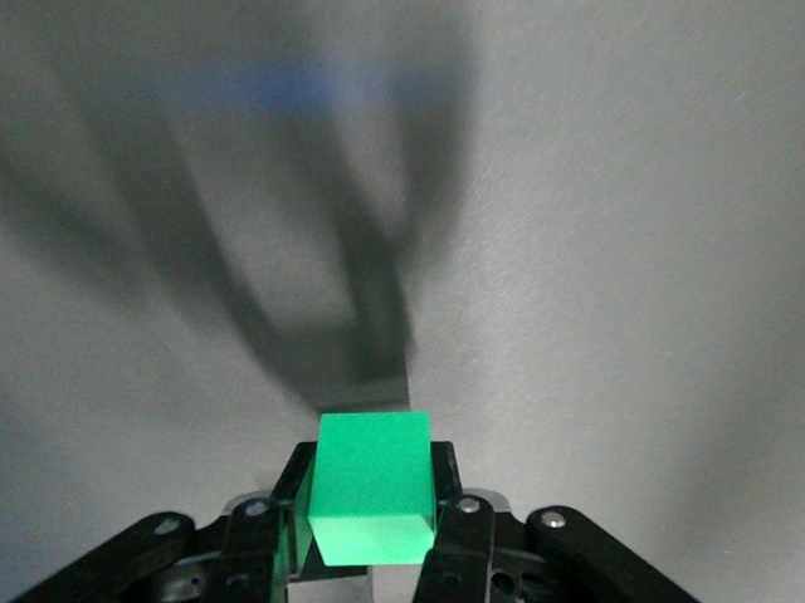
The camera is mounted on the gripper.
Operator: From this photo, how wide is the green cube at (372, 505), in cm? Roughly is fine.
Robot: about 3cm
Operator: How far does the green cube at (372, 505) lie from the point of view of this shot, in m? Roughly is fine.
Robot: about 0.13m
